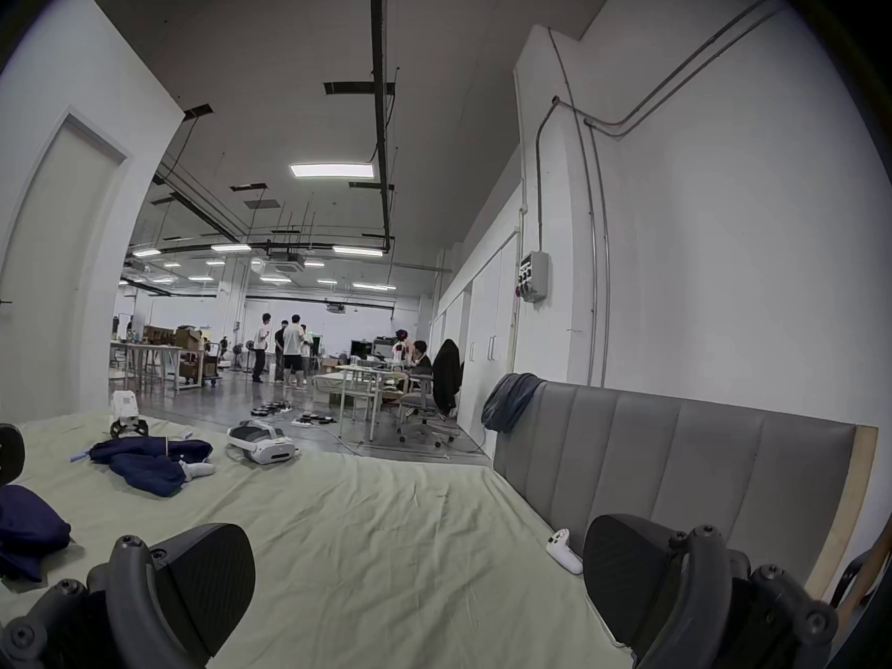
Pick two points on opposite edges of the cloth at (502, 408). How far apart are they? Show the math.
Actual span ≈ 23.8 cm
Edges: (489, 429), (526, 373)
Apparent span = √((526 - 489)² + (429 - 373)²) = 67 px
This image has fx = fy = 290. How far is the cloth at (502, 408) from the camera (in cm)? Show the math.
Distance from the camera = focal length · actual span / apparent span = 290 · 23.8 / 67 = 103.0 cm
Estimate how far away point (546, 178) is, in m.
2.050
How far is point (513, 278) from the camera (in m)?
2.832
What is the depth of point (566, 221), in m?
1.781
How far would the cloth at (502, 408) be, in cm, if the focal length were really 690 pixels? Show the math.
Distance from the camera = focal length · actual span / apparent span = 690 · 23.8 / 67 = 245.1 cm
